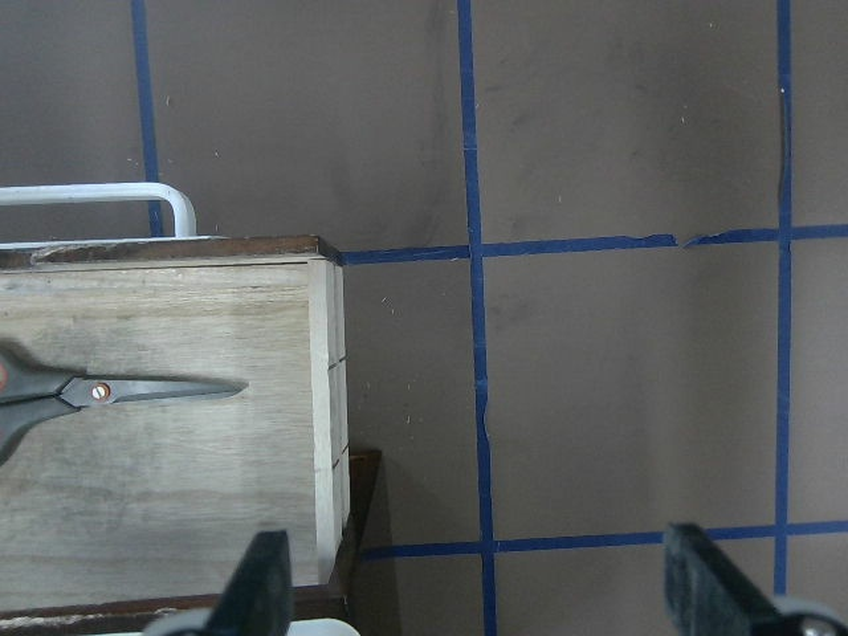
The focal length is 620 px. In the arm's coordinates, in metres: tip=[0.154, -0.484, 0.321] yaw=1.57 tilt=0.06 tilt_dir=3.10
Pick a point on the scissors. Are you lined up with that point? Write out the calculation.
Scissors: at (36, 394)
Spot straight below the gripper: (445, 377)
Gap right in the picture ≈ -0.240 m
Gap up in the picture ≈ 0.013 m (measured in the arm's xy plane; from this camera angle, the point appears below the landing spot)
Picture right, in the arm's axes = (cos(yaw), sin(yaw)) = (cos(1.57), sin(1.57)) = (0.001, 1.000)
Picture up, in the arm's axes = (-sin(yaw), cos(yaw)) = (-1.000, 0.001)
Move = gap right * picture right + gap up * picture up = -0.240 * (0.001, 1.000) + 0.013 * (-1.000, 0.001) = (-0.013, -0.240) m
Target = tip + move = (0.154, -0.484) + (-0.013, -0.240) = (0.141, -0.724) m
Distance to move = sqrt((-0.013)^2 + (-0.240)^2) = 0.240 m
Lined up (within 0.02 m)? 0.240 >= 0.02, so no
